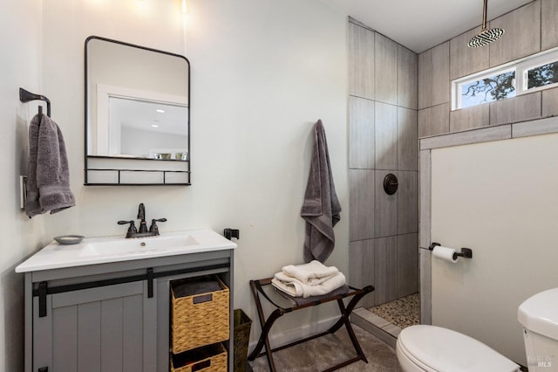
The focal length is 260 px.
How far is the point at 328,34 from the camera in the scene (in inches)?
94.7

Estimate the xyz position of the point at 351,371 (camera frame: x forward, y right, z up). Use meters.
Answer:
(1.83, 0.51, -1.29)

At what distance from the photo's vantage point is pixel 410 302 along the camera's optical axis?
2.82 m

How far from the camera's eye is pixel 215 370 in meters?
1.44

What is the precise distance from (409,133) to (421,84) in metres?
0.61

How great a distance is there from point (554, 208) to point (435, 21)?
81.7 inches

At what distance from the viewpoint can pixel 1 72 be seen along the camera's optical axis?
42.4 inches

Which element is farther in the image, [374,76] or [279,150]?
[374,76]

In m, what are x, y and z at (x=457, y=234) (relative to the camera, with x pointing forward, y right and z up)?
(1.71, 1.17, -0.32)

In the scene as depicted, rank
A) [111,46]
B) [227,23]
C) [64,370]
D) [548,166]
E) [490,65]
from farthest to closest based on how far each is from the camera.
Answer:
[490,65] > [227,23] > [111,46] > [548,166] > [64,370]

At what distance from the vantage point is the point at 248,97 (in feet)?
6.61

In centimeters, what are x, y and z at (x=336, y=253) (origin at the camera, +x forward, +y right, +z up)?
(245, 54, -63)

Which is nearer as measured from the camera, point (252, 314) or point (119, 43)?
point (119, 43)

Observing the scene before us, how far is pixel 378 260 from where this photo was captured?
2.72 meters

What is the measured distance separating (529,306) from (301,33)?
7.56 feet

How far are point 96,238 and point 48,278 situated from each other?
0.46 m

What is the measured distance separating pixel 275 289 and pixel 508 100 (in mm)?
2693

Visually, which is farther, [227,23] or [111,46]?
[227,23]

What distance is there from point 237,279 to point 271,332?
0.54 meters

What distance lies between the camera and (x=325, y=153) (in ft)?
7.34

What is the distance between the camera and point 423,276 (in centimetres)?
191

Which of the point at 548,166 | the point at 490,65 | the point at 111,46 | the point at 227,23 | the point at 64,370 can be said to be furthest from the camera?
the point at 490,65

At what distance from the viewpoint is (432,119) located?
9.72ft
